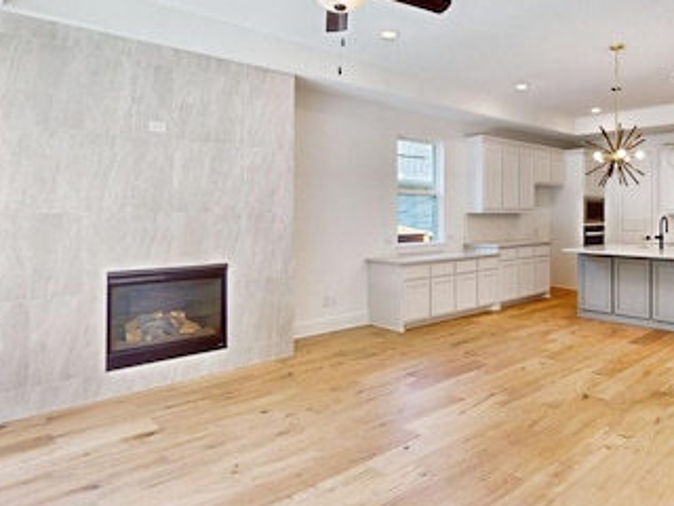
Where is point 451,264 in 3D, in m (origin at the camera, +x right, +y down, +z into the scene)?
(1.41, 0.13, 6.06)

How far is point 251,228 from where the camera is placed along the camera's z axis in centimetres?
472

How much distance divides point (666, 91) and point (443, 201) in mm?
3109

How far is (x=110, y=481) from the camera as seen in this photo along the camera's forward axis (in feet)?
9.69

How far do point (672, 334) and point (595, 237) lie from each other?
327 centimetres

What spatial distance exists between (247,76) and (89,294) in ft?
6.72

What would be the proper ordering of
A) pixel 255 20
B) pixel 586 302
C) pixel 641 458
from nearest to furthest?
pixel 641 458
pixel 255 20
pixel 586 302

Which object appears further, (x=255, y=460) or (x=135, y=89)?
(x=135, y=89)

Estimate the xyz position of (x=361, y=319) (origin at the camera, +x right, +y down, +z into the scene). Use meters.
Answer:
(0.35, 0.74, 6.09)

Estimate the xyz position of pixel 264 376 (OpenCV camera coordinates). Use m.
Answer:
(-0.51, 0.96, 4.46)

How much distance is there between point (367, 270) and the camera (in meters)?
6.13

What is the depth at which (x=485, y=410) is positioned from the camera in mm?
3400

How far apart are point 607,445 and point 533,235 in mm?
5633

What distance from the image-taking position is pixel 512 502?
7.73 feet

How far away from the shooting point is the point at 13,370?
3.94 metres

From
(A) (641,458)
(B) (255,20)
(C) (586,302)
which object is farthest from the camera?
(C) (586,302)

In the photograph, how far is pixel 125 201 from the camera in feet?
13.8

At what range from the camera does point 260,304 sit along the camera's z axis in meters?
4.82

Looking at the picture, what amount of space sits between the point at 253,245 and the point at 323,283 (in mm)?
1260

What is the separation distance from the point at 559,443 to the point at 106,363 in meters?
3.18

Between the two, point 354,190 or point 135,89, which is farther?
point 354,190

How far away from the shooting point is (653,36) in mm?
3807

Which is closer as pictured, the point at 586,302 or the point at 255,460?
the point at 255,460
